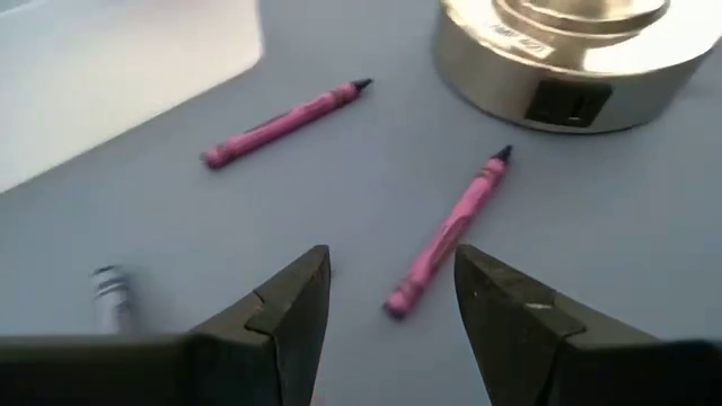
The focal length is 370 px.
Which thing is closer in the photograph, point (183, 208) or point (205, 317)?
point (205, 317)

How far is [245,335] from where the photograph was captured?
0.059 m

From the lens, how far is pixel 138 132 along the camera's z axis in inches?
7.34

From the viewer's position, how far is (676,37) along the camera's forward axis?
5.92 inches

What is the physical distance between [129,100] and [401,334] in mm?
169

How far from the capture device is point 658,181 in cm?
15.5

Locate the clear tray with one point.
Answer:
(113, 68)

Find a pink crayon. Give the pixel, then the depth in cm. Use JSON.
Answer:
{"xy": [447, 232], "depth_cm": 14.4}

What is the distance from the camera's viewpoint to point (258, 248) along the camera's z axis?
0.486 feet

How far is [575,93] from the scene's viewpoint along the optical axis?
0.499ft

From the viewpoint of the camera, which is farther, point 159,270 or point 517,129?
point 517,129

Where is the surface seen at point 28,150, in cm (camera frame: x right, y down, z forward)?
(-15.1, -2.4, 16.8)

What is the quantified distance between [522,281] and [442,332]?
0.058 m

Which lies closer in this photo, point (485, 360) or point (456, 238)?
point (485, 360)

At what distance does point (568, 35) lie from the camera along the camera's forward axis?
15.4cm

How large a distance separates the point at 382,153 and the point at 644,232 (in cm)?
11.0

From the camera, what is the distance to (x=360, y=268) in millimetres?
141

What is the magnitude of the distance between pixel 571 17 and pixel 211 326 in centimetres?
17.6

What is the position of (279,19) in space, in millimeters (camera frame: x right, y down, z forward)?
(-50, -116, 233)
